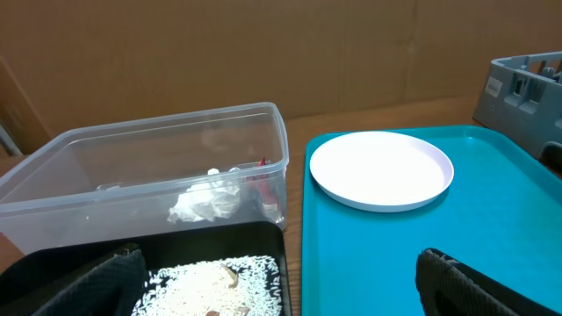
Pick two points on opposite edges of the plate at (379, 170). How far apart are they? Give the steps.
Physical size ≈ 18.3 cm
Edge pixels: (311, 172), (453, 172)
Apparent size = 453 - 311 = 142 px
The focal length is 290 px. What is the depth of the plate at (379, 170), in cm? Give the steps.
Distance from the camera = focal length × physical size / apparent size = 290 × 18.3 / 142 = 37.4 cm
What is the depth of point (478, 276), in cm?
7.2
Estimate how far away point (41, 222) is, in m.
0.28
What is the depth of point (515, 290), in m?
0.24
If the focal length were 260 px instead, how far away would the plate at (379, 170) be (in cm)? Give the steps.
Distance from the camera = focal length × physical size / apparent size = 260 × 18.3 / 142 = 33.5 cm
